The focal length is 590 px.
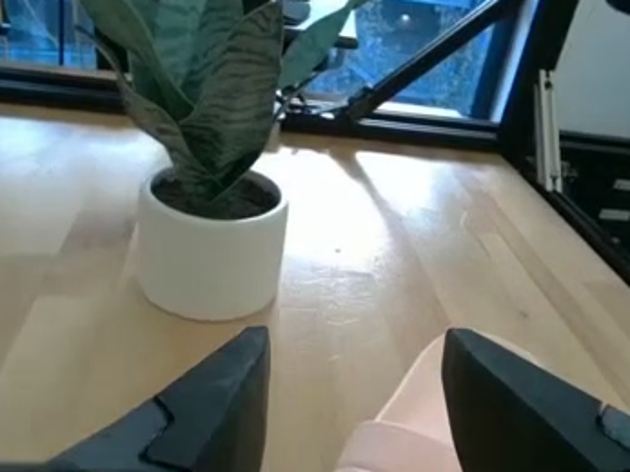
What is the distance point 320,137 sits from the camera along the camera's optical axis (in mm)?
736

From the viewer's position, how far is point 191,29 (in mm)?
351

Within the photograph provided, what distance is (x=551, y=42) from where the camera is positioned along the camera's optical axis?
71.3 cm

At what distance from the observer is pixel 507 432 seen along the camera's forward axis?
7.7 cm

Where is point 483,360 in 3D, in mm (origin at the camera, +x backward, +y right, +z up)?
(-88, 25, -19)

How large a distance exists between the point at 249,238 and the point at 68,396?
136 millimetres

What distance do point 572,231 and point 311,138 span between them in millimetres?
315

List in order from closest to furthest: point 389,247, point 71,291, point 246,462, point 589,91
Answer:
point 246,462
point 71,291
point 389,247
point 589,91

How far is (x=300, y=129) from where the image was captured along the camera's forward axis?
0.734 m

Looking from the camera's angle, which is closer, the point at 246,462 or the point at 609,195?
the point at 246,462

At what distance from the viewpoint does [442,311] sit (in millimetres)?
441

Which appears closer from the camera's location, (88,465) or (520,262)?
(88,465)

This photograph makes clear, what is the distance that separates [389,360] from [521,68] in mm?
499

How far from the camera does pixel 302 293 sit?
432 mm

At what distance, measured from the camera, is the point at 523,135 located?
2.469 feet

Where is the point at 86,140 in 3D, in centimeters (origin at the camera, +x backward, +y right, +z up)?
(-61.0, -23.9, 10.0)

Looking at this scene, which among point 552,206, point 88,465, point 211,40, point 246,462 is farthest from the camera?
point 552,206

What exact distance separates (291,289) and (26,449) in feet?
0.685

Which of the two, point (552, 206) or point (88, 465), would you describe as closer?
point (88, 465)

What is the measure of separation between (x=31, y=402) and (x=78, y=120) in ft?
1.416

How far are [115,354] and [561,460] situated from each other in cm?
31.9

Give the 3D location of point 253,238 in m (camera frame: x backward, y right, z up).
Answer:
(-0.367, -0.039, -0.002)

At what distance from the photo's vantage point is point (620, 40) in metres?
2.834
